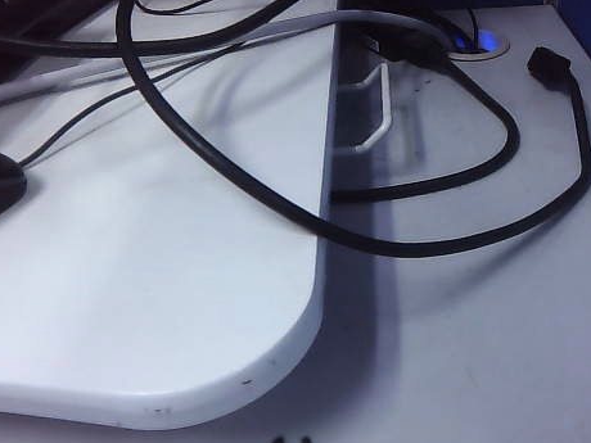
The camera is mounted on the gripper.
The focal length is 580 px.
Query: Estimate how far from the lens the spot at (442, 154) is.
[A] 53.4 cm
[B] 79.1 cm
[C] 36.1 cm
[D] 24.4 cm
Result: C
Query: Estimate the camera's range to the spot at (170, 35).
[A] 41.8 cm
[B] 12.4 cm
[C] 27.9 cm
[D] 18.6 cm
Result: A
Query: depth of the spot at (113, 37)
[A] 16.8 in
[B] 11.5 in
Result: A
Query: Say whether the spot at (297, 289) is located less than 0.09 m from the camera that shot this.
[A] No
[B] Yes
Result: A
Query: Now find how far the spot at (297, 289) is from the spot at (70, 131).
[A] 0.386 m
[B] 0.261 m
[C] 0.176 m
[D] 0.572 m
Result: C
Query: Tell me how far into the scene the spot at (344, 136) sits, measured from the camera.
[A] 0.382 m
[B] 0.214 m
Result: A
